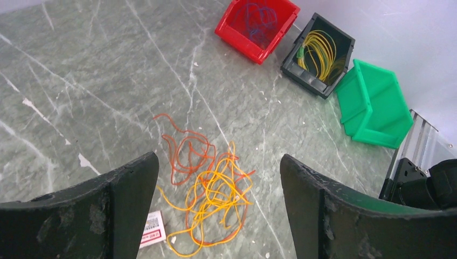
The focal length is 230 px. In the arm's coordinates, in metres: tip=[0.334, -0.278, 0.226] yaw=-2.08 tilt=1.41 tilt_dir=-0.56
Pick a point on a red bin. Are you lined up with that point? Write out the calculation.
Red bin: at (232, 29)
Where the gripper would land, going straight down: (176, 215)
Gap right in the picture: about 0.063 m
Gap up in the picture: about 0.359 m
Picture right, in the arm's axes = (cos(yaw), sin(yaw)) = (cos(-2.08), sin(-2.08)) = (-0.487, -0.873)
Picture up, in the arm's axes = (-sin(yaw), cos(yaw)) = (0.873, -0.487)
Move = gap right * picture right + gap up * picture up = 0.063 * (-0.487, -0.873) + 0.359 * (0.873, -0.487) = (0.283, -0.230) m
Goal = tip + move = (0.334, -0.278) + (0.283, -0.230) = (0.617, -0.508) m
Length of the move = sqrt(0.283^2 + (-0.230)^2) = 0.365 m
Lined up (within 0.02 m)? 0.365 >= 0.02, so no
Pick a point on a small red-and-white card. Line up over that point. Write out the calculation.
Small red-and-white card: at (154, 236)
Where the gripper would land, going straight down: (176, 215)
Gap right in the picture: about -0.026 m
Gap up in the picture: about -0.029 m
Picture right, in the arm's axes = (cos(yaw), sin(yaw)) = (cos(-2.08), sin(-2.08)) = (-0.487, -0.873)
Picture up, in the arm's axes = (-sin(yaw), cos(yaw)) = (0.873, -0.487)
Move = gap right * picture right + gap up * picture up = -0.026 * (-0.487, -0.873) + (-0.029) * (0.873, -0.487) = (-0.013, 0.037) m
Goal = tip + move = (0.334, -0.278) + (-0.013, 0.037) = (0.321, -0.241) m
Length of the move = sqrt((-0.013)^2 + 0.037^2) = 0.039 m
Lined up already (within 0.02 m)? 0.039 >= 0.02, so no
